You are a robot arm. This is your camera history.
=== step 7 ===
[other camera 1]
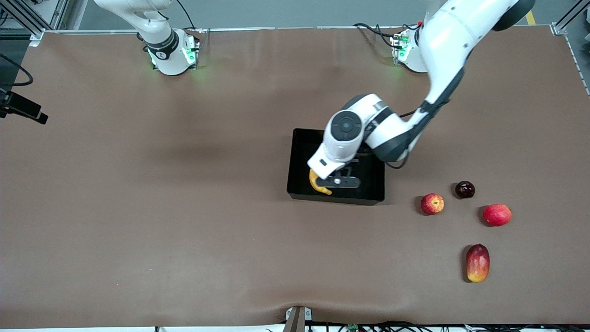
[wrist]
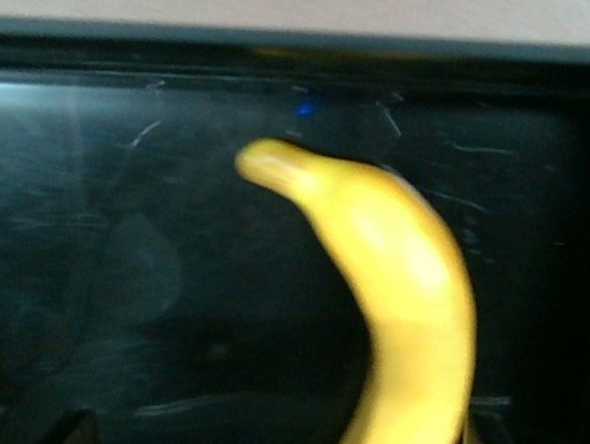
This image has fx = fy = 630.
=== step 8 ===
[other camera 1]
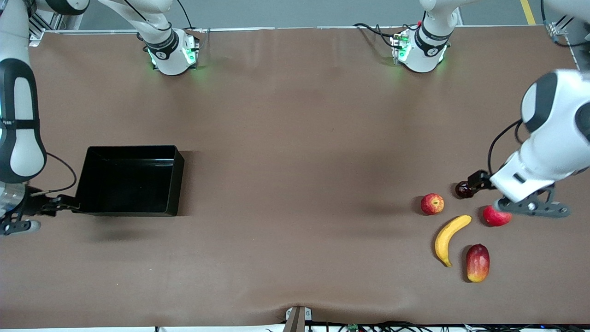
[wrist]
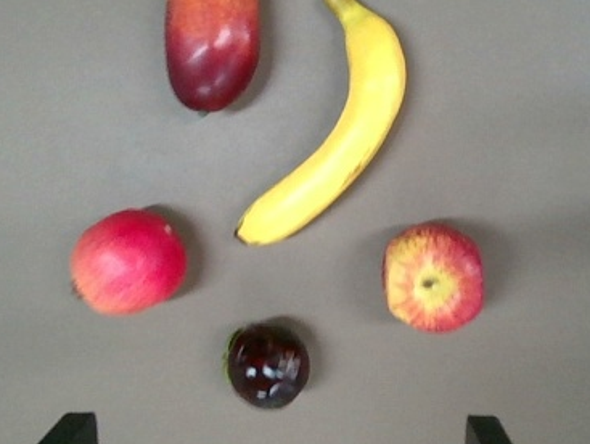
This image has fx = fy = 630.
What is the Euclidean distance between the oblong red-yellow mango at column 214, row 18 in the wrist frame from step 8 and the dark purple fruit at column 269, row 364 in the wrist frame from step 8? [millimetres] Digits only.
237

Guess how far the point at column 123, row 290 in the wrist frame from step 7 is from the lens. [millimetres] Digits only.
249

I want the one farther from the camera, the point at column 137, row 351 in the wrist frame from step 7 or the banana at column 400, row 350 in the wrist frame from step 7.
point at column 137, row 351 in the wrist frame from step 7

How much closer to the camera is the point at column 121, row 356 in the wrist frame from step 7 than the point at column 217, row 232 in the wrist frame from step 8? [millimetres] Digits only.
233

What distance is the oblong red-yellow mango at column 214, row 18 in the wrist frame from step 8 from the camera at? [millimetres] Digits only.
405

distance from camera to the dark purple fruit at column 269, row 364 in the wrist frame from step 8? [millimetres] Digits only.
438

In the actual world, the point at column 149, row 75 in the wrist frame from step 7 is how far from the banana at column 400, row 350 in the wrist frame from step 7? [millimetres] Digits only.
133

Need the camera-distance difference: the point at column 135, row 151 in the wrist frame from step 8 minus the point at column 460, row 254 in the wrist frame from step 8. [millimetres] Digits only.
97

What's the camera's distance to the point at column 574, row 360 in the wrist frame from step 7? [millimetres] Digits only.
246

